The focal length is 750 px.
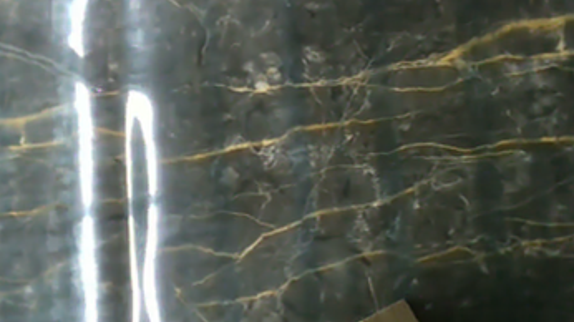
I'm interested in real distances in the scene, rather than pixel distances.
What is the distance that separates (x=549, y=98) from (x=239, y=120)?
131 millimetres

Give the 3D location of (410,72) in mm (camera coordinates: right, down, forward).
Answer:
(51, -36, 304)

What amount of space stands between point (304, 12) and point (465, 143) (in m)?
0.090

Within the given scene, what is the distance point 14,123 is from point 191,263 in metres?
0.119

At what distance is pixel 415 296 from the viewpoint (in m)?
0.299

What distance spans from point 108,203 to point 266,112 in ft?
0.293

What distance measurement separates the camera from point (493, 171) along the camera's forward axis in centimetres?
29.0

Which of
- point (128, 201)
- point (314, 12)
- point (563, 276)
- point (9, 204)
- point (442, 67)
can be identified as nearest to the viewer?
point (563, 276)

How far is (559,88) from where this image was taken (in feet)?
0.927

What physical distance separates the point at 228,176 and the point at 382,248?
0.076m

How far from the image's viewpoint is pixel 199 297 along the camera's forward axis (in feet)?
1.095

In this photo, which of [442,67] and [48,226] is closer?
[442,67]

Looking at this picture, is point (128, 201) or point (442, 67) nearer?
point (442, 67)

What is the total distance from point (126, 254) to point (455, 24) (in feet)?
0.588

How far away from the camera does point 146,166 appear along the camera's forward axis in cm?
34.8

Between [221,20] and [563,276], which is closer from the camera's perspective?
[563,276]

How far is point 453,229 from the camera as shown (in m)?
0.294

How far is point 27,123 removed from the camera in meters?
0.374

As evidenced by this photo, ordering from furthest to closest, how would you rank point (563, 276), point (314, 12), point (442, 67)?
point (314, 12) > point (442, 67) > point (563, 276)

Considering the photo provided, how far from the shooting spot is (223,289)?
0.330 m

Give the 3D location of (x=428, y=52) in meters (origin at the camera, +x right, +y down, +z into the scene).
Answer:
(0.058, -0.044, 0.302)

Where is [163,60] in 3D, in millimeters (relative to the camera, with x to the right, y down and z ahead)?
(-57, -46, 348)

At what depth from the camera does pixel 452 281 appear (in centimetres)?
29.4
